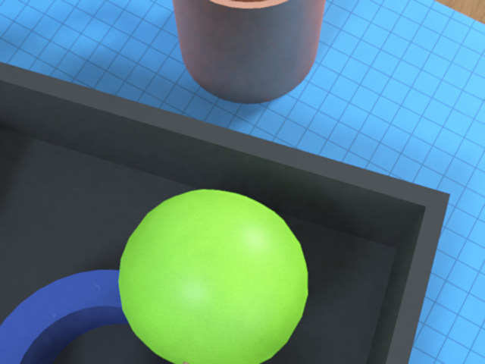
**Question:** Is point (276, 80) at a shallower depth than point (77, 105)?
**Answer:** No.

**Question:** Is point (140, 110) at a shallower depth than point (79, 210)?
**Answer:** Yes.

**Question:** Please give distance of point (367, 321) from point (364, 68). (in meters)
**Answer:** 0.141

**Question:** Tell me the distance from the viewpoint to point (308, 293). (in meters)
**Answer:** 0.403

**Question:** Work out how far point (367, 321) is from the camera's viewpoint. (in meters)
**Answer:** 0.398

**Question:** Give me the range from the camera to point (364, 68). (in meters)
**Answer:** 0.448

